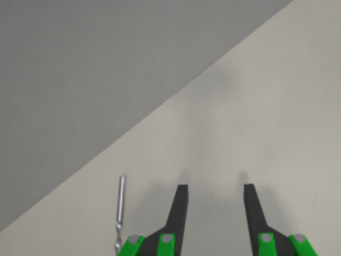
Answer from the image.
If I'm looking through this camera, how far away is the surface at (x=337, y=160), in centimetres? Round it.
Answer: 16
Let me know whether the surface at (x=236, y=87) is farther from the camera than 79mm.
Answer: Yep
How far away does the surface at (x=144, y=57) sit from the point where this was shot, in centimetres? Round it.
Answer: 133
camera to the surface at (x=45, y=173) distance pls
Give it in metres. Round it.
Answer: 1.30
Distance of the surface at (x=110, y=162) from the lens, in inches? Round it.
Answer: 8
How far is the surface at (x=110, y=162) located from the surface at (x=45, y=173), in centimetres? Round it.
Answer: 123
